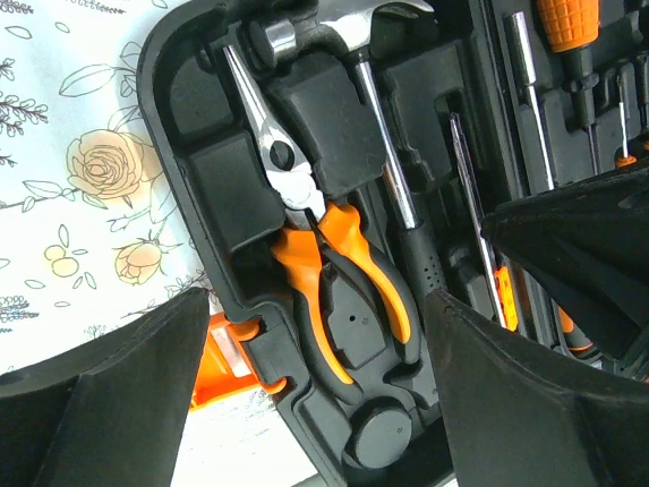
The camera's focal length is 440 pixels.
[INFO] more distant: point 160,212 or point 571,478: Point 160,212.
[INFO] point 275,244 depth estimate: 0.180 m.
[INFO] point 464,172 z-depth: 0.206 m.
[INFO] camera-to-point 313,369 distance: 0.194 m.
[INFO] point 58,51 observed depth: 0.152 m.
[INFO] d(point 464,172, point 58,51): 0.171 m.
